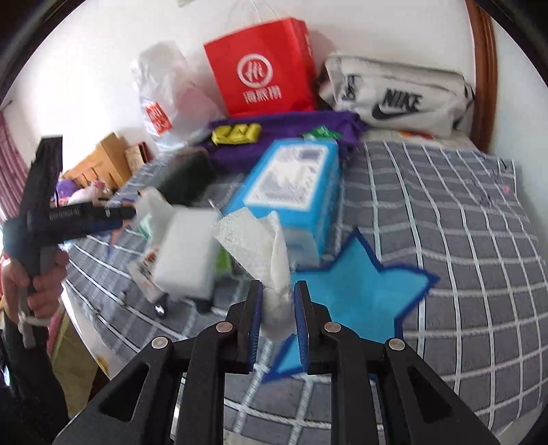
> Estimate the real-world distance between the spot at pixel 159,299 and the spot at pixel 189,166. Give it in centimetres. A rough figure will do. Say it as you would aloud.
twenty-one centimetres
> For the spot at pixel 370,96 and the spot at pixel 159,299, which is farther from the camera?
the spot at pixel 370,96
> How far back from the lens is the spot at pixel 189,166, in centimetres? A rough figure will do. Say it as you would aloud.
thirty-one centimetres
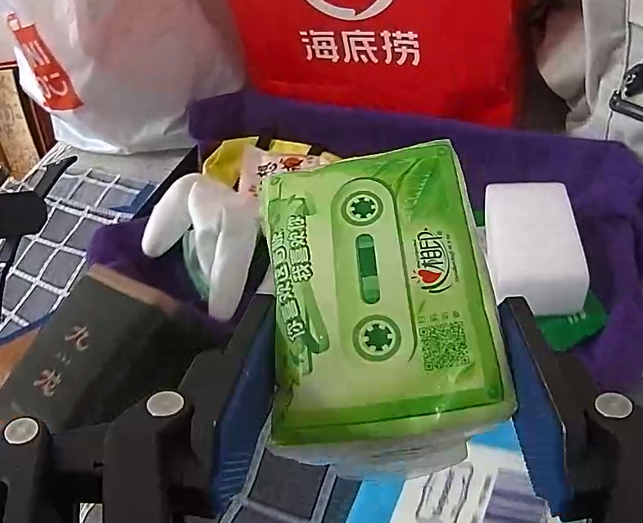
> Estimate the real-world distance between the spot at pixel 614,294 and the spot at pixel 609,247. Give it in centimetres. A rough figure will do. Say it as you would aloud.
three centimetres
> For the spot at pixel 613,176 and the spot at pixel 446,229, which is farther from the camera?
the spot at pixel 613,176
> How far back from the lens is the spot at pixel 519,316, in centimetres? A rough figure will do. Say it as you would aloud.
ten centimetres
